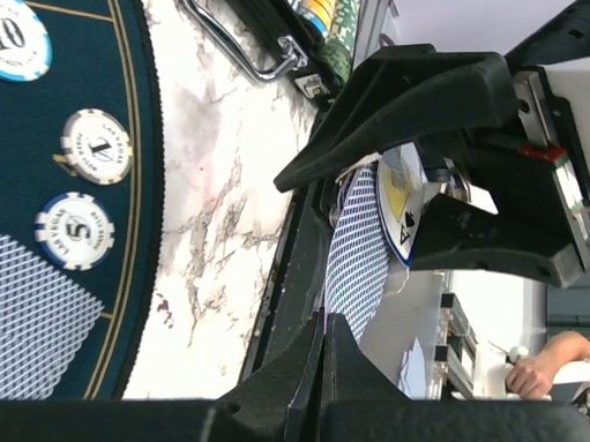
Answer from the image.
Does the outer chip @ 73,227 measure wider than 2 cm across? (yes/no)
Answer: Yes.
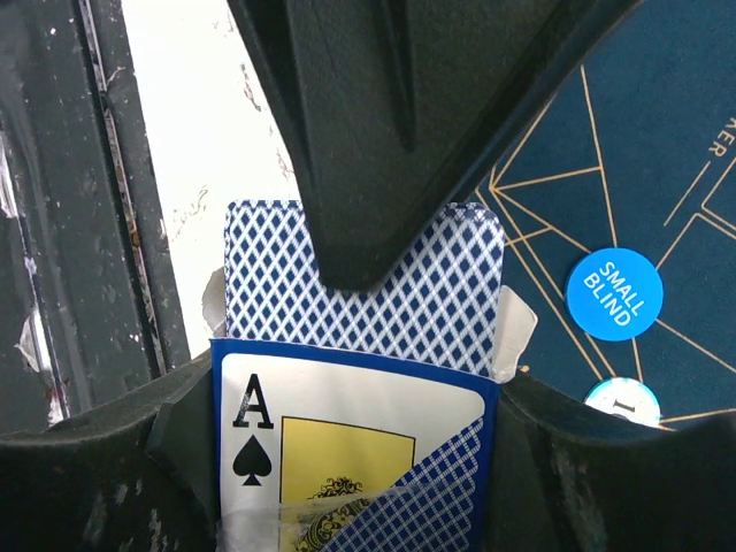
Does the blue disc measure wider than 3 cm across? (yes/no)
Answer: Yes.
